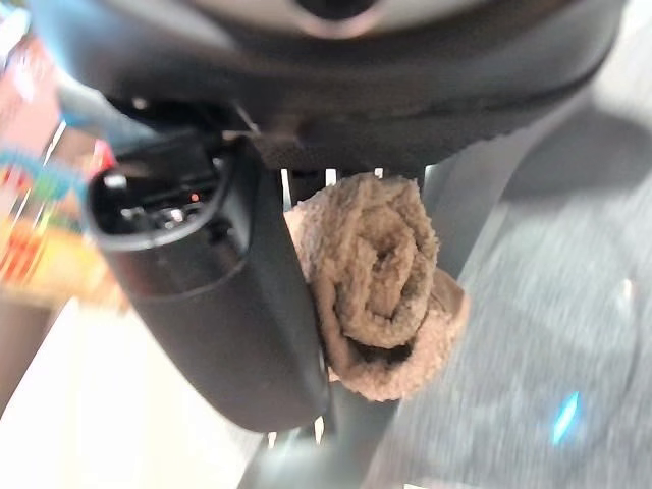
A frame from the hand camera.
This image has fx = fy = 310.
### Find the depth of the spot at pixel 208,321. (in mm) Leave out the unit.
60

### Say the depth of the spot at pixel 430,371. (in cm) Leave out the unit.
7.7

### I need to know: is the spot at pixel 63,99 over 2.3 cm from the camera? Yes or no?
Yes.

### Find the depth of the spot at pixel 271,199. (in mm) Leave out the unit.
64

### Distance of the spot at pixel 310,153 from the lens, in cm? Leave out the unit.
7.0

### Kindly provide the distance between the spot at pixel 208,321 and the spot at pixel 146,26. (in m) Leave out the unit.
0.047

